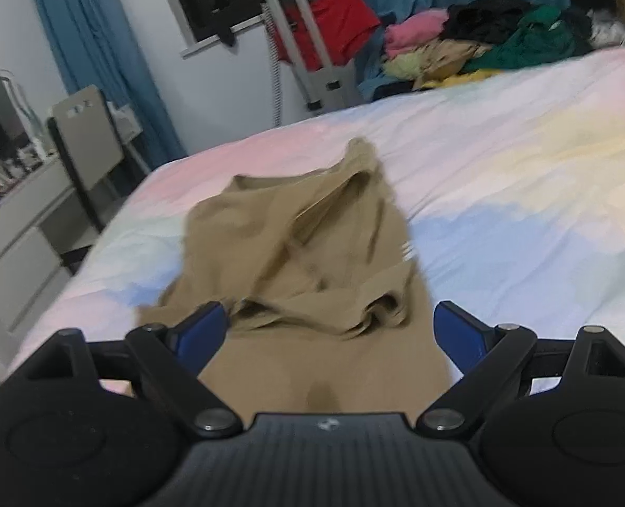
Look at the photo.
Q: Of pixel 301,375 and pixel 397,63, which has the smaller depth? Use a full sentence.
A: Weighing pixel 301,375 against pixel 397,63 for camera distance, the nearer is pixel 301,375.
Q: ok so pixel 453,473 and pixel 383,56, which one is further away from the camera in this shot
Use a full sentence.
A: Between pixel 453,473 and pixel 383,56, the greater distance from the camera belongs to pixel 383,56.
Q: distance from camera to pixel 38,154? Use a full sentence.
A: From the lens, pixel 38,154 is about 4.6 feet away.
